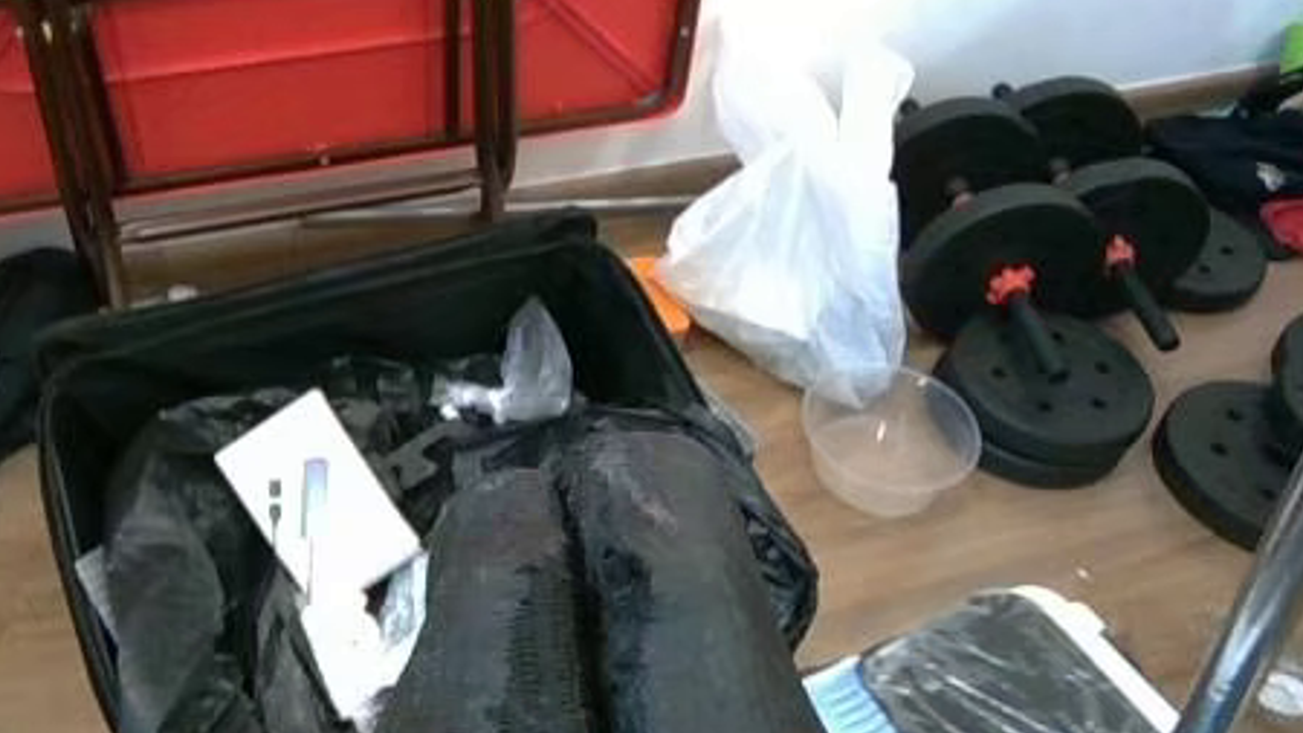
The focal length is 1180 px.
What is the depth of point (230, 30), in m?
1.082
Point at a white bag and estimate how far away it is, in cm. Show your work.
Pixel: (800, 233)
Endpoints: (696, 200), (900, 229)
Apparent size = √((900 - 696)² + (229 - 200)²) = 206 px
Physical size ≈ 21.1 cm
Depth = focal length · physical size / apparent size = 1180 · 21.1 / 206 = 120.9 cm
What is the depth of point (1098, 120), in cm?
135.0
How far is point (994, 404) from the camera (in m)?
1.168
